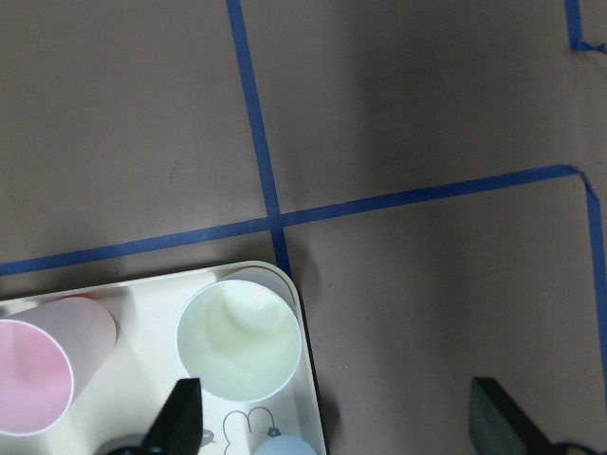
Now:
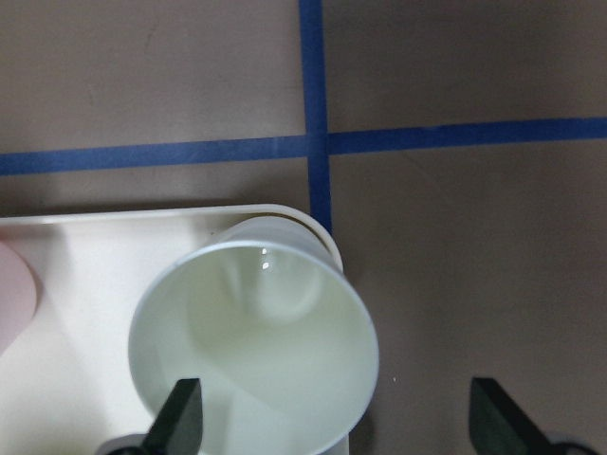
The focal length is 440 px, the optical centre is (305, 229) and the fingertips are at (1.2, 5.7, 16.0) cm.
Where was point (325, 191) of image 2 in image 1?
[284, 249]
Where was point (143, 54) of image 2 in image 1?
[169, 183]
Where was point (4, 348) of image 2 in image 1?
[97, 368]
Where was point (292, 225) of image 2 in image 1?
[264, 271]
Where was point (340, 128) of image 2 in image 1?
[288, 210]
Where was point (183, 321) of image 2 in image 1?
[203, 334]
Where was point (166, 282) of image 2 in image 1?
[190, 309]
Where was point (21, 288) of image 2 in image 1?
[107, 328]
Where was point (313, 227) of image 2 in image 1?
[277, 272]
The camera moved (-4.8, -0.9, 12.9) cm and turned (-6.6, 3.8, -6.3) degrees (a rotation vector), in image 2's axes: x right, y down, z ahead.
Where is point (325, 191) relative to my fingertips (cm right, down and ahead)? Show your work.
In image 1: (284, 249)
Lens distortion: small
With the camera's turn undone = (284, 249) rotated by (6.6, -3.8, 6.3) degrees = (255, 194)
Parallax in x = 255 − 325 = -70 px
Pixels from centre = 255 − 305 = -50 px
Depth = (focal length × move right − pixels from centre × move ahead) / parallax = (440 × (-4.8) − (-50) × 12.9) / (-70) = (-2112 − (-645)) / (-70) = -1467 / (-70) = 21.0 cm
Right of the camera = (x − centre x) × depth / focal length = (325 − 305) × 21.0 / 440 = 1.0 cm
Down from the camera = (y − centre y) × depth / focal length = (191 − 229) × 21.0 / 440 = -1.8 cm
From the fingertips = (right, down, depth) − fingertips = (1.0, -1.8, 21.0) − (1.2, 5.7, 16.0) = (-0.2, -7.5, 5.0) cm
Between the fingers? no
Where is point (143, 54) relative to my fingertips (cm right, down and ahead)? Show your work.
In image 1: (169, 183)
Lens distortion: small
With the camera's turn undone = (169, 183) rotated by (6.6, -3.8, 6.3) degrees = (142, 112)
Parallax in y = 112 − 54 = 58 px
Pixels from centre = 112 − 229 = -117 px
Depth = (focal length × move down − pixels from centre × move ahead) / parallax = (440 × (-0.9) − (-117) × 12.9) / 58 = (-396 − (-1509.3)) / 58 = 1113.3 / 58 = 19.2 cm
Right of the camera = (x − centre x) × depth / focal length = (143 − 305) × 19.2 / 440 = -7.1 cm
Down from the camera = (y − centre y) × depth / focal length = (54 − 229) × 19.2 / 440 = -7.6 cm
From the fingertips = (right, down, depth) − fingertips = (-7.1, -7.6, 19.2) − (1.2, 5.7, 16.0) = (-8.3, -13.3, 3.2) cm
Between the fingers? no
